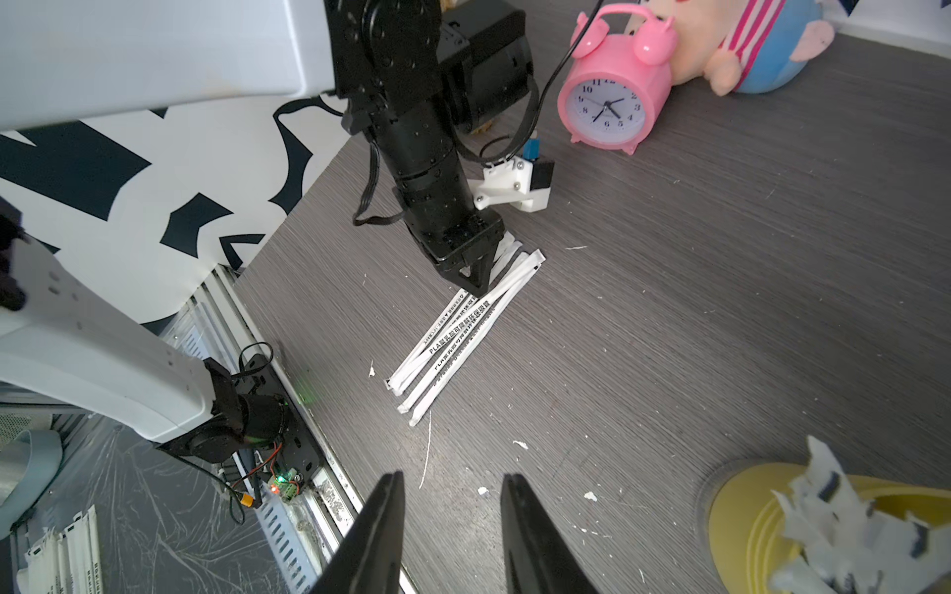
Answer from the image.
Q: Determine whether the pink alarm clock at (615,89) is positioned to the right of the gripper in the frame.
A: Yes.
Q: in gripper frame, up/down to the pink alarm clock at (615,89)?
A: Estimate: 4.5 inches up.
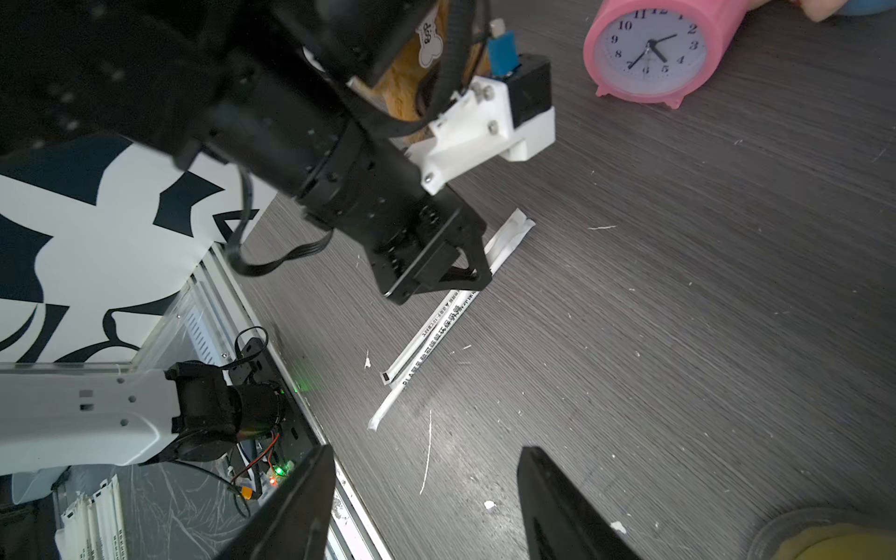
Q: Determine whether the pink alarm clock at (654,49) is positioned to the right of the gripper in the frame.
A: Yes.
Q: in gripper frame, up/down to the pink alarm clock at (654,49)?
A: Estimate: 5.2 inches up.
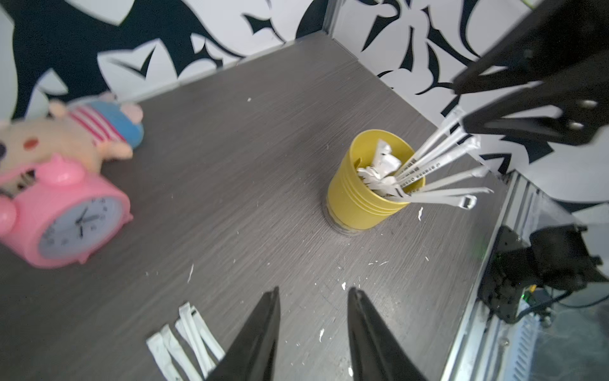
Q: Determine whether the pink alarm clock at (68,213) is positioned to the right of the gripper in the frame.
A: No.
